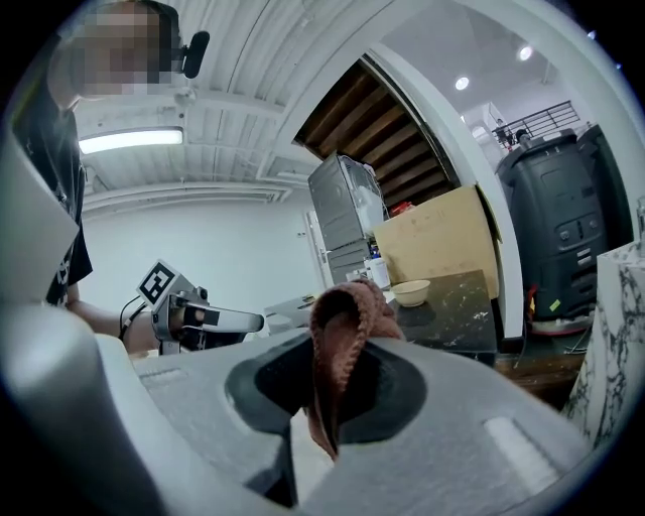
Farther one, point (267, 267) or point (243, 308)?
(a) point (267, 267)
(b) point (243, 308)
a
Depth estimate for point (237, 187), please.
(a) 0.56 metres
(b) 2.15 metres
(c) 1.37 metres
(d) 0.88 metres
b
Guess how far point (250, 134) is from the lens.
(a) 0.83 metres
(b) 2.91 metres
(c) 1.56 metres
c
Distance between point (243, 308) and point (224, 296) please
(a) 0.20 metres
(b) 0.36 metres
b
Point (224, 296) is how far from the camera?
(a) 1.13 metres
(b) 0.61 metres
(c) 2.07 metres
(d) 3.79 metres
c
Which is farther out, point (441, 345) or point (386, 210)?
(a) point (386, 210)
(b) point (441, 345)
a
